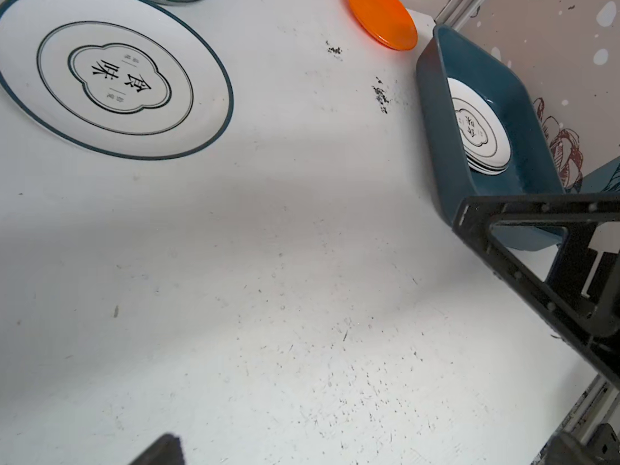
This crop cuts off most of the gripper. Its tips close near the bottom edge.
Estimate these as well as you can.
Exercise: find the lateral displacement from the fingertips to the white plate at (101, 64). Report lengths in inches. 9.0 in left
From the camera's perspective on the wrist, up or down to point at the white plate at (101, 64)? Up
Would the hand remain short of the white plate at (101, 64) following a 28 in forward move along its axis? No
